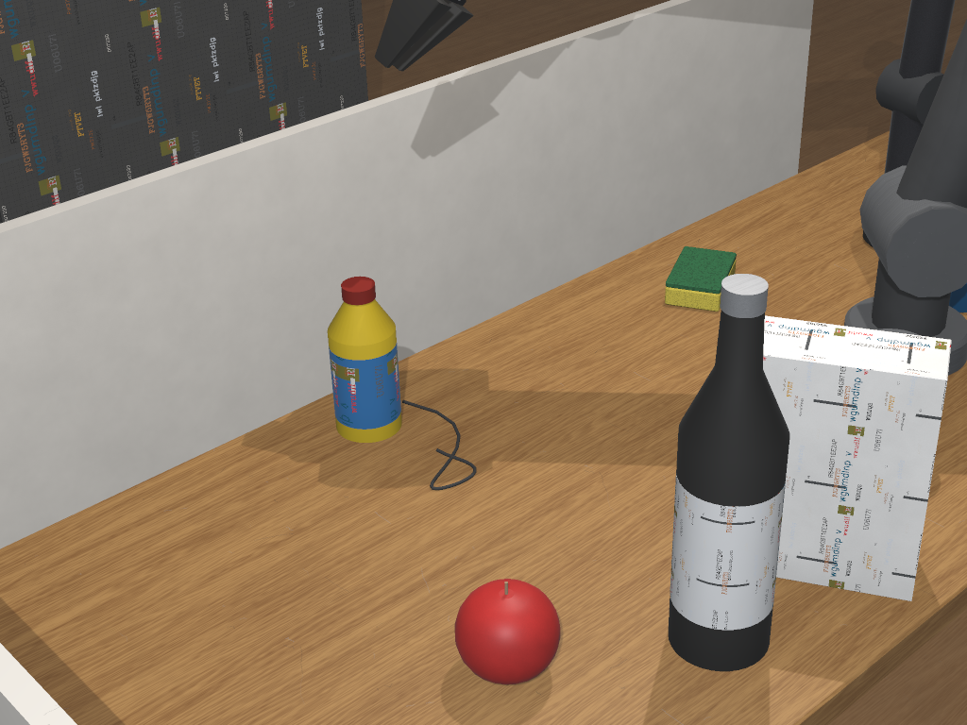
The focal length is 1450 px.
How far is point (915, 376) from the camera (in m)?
1.029
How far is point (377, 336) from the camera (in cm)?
128.6
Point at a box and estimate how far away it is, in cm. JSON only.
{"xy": [856, 450], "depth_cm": 107.4}
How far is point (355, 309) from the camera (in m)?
1.283
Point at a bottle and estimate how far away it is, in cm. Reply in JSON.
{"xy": [364, 365], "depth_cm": 129.3}
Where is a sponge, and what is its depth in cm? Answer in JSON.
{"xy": [699, 278], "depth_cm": 153.7}
